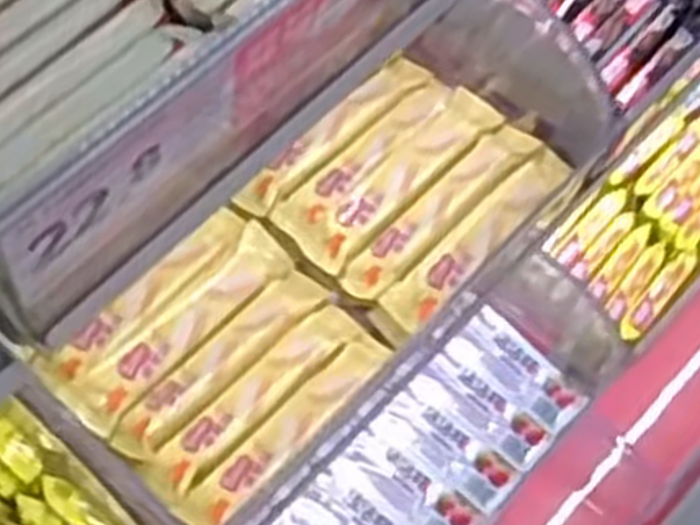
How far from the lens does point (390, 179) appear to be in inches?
29.17

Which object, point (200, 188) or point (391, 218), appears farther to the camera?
point (391, 218)

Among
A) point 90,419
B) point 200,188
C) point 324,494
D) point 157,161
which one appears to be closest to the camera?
point 157,161

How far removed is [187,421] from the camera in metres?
0.694

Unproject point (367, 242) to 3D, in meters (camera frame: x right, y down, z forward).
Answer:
(0.010, -0.012, 0.732)

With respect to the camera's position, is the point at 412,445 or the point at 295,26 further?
the point at 412,445

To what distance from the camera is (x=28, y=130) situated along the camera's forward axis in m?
0.455

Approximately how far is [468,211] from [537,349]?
29.7cm

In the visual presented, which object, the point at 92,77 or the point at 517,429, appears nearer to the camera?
the point at 92,77

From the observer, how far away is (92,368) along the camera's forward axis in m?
0.702

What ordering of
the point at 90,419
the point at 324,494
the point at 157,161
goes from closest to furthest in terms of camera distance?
the point at 157,161 < the point at 90,419 < the point at 324,494

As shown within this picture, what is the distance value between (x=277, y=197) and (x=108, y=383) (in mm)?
151

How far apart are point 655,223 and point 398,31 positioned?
49.2 cm

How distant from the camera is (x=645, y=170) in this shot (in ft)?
3.276

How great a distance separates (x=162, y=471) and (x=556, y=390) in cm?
40.8

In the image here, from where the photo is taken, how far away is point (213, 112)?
44.1 centimetres

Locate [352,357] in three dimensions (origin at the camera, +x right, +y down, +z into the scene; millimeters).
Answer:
(2, 55, 711)

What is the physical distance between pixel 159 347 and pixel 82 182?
304mm

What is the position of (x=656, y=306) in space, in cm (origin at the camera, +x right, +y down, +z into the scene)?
(24.3, 3.5, 95.6)

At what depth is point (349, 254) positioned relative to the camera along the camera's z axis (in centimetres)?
73.1

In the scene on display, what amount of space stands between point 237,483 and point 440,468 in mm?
313

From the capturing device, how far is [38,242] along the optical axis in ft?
1.347

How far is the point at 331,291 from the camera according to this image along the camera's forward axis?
73.4 cm
